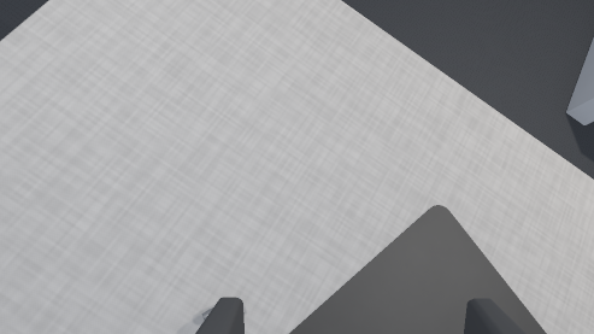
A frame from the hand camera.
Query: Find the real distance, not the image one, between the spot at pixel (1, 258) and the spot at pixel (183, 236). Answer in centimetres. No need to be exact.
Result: 13 centimetres
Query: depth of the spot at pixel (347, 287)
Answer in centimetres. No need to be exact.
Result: 41 centimetres
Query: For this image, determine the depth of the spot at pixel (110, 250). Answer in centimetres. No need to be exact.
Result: 37 centimetres
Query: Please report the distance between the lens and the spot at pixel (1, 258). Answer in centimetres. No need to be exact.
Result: 35 centimetres
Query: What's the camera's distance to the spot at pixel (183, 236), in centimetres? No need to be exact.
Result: 39 centimetres
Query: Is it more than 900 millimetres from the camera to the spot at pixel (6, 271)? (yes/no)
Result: no
